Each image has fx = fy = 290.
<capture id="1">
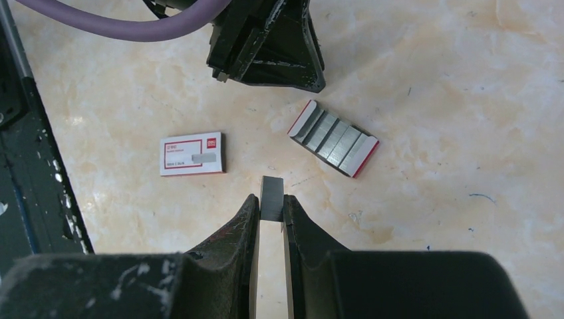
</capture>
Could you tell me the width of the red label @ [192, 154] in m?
0.04
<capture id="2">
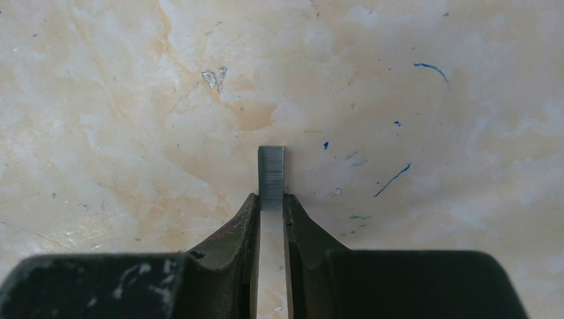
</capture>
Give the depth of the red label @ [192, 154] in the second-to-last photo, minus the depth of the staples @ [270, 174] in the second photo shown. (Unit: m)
0.13
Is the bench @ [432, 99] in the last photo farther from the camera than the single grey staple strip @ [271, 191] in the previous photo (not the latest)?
No
